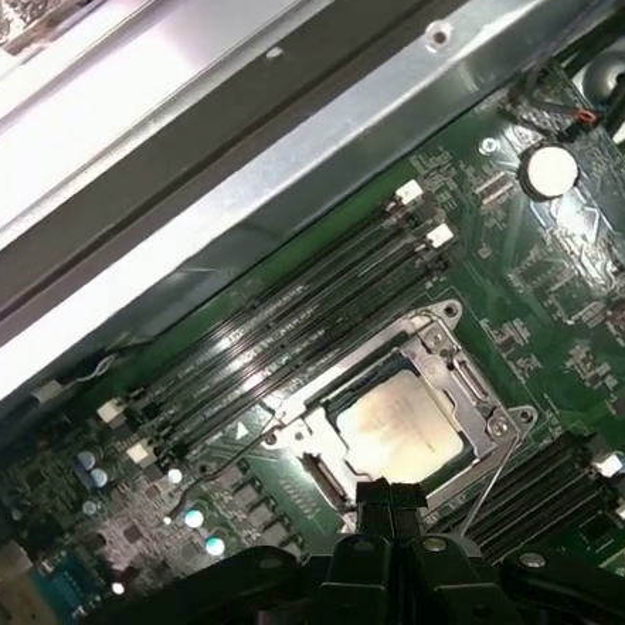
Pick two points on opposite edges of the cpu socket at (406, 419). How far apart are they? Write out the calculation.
True size ~ 8.4 cm
Edges: (317, 484), (477, 369)
Apparent size = sqrt((477 - 317)**2 + (484 - 369)**2) = 197 px
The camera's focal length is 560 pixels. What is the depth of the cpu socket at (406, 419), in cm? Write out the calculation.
Depth = focal length * true size / apparent size = 560 * 8.4 / 197 = 23.9 cm
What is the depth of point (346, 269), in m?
0.24
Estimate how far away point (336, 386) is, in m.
0.24
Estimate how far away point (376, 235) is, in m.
0.23
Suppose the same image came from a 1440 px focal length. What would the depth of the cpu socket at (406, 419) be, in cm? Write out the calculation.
Depth = focal length * true size / apparent size = 1440 * 8.4 / 197 = 61.4 cm
